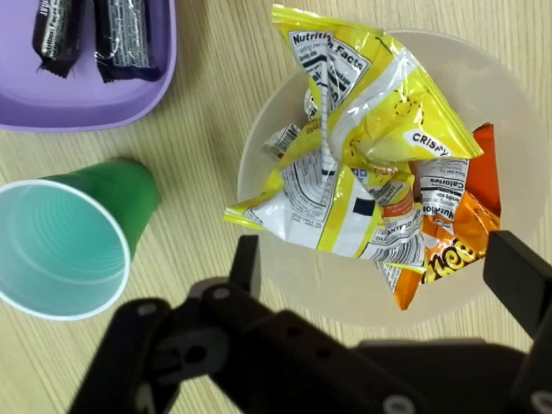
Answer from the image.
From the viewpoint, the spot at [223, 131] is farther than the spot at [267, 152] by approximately 0.061 meters.
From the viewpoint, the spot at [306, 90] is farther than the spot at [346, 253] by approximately 0.036 meters.
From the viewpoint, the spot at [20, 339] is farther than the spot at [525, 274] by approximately 0.291 meters.
